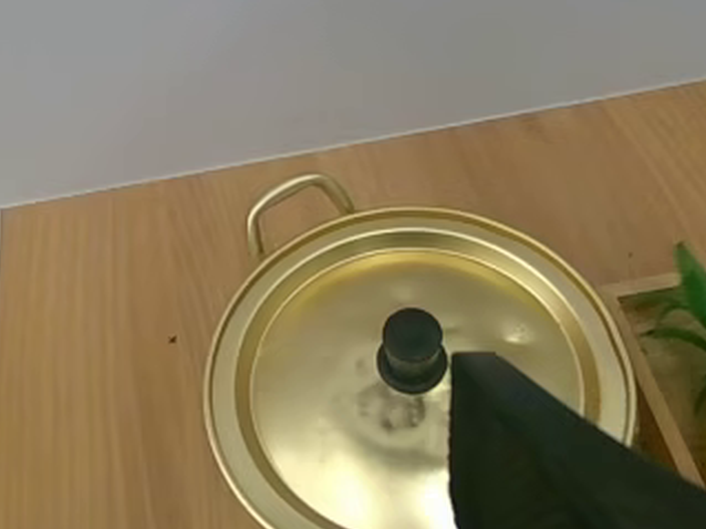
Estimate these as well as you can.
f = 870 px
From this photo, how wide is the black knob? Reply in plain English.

It's about 2.5 cm across.

